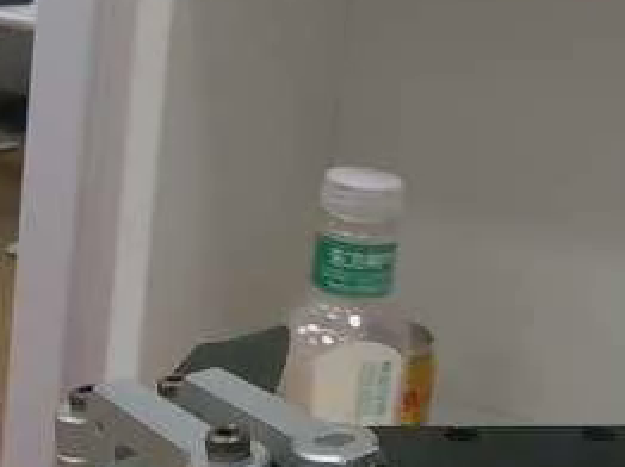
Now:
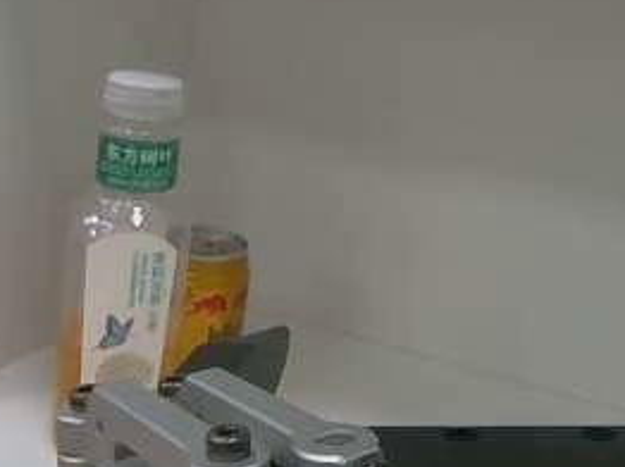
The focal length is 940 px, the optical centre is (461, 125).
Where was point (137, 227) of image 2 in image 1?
[359, 335]
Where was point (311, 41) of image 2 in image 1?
[466, 114]
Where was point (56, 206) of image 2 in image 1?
[230, 299]
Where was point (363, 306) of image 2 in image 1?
[522, 385]
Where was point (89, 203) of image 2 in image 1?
[307, 310]
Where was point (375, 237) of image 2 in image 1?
[535, 314]
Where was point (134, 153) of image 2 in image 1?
[360, 258]
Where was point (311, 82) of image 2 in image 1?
[466, 155]
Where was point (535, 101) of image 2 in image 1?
out of view
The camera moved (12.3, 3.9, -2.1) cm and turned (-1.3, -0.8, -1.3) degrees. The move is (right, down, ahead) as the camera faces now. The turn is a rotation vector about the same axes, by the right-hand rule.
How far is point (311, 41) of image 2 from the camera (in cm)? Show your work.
Same point in image 1: (466, 114)
Lens distortion: small
Corrected for the turn = (466, 114) rotated by (1.3, 0.8, 1.3) degrees = (480, 93)
Shift in x = 480 - 311 = 169 px
Pixels from centre = 480 - 461 = 19 px
Depth = (focal length * move right - pixels from centre * move ahead) / shift = (940 * 12.3 - 19 * (-2.1)) / 169 = (11562 - (-39.9)) / 169 = 11601.9 / 169 = 68.7 cm
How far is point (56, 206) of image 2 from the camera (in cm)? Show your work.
Same point in image 1: (230, 299)
Lens distortion: small
Corrected for the turn = (230, 299) rotated by (1.3, 0.8, 1.3) degrees = (241, 271)
Shift in x = 241 - 56 = 185 px
Pixels from centre = 241 - 461 = -220 px
Depth = (focal length * move right - pixels from centre * move ahead) / shift = (940 * 12.3 - (-220) * (-2.1)) / 185 = (11562 - 462) / 185 = 11100 / 185 = 60.0 cm
